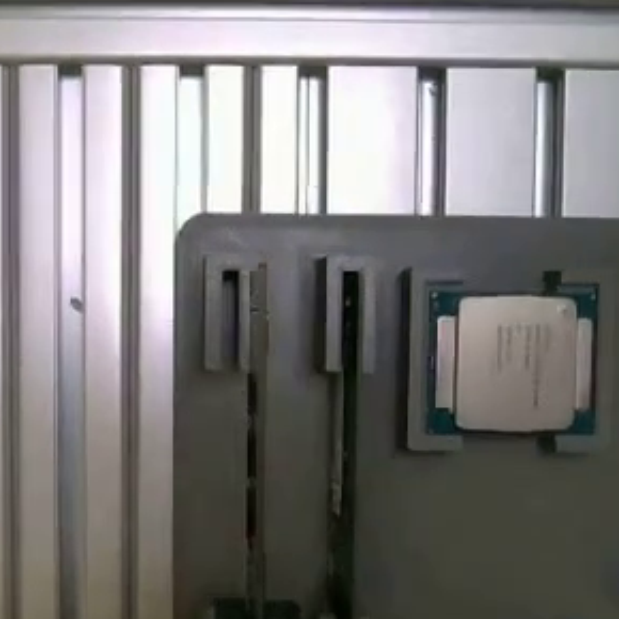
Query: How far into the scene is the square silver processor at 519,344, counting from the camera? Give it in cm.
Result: About 25.9 cm.
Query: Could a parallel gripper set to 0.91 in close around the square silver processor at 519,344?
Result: No.
